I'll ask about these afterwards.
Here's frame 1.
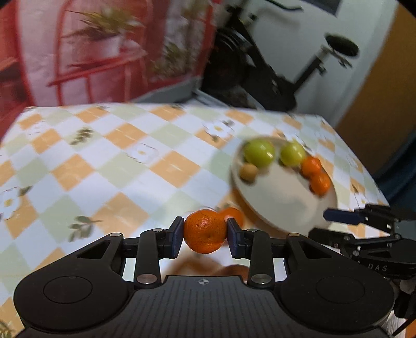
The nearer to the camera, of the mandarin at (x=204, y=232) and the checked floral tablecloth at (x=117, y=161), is the mandarin.
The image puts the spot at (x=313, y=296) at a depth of 2 inches.
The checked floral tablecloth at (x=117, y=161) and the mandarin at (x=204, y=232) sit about 8 inches from each other.
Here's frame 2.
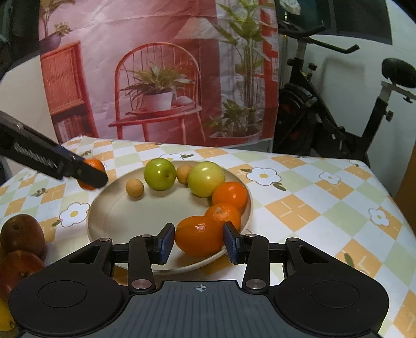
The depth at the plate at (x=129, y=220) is 9 inches.
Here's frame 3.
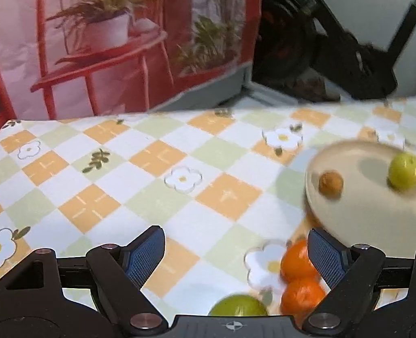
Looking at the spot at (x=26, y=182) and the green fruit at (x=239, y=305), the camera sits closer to the green fruit at (x=239, y=305).
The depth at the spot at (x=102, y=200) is 13 inches.
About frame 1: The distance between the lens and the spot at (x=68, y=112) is 13 inches.
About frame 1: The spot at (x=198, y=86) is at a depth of 51 inches.
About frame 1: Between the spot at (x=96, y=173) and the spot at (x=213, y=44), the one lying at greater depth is the spot at (x=213, y=44).
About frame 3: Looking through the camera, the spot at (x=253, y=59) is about 56 inches away.
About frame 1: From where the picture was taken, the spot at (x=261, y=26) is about 42 inches away.
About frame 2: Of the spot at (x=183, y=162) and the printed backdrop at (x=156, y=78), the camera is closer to the spot at (x=183, y=162).
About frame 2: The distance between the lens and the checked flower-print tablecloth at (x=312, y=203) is 9 inches.
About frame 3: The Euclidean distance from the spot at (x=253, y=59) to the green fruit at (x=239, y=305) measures 55 inches.
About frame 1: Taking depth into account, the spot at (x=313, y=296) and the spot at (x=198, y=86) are 56 inches apart.
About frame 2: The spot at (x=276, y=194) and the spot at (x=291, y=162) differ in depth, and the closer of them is the spot at (x=276, y=194).
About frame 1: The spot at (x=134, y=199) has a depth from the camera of 9 inches.
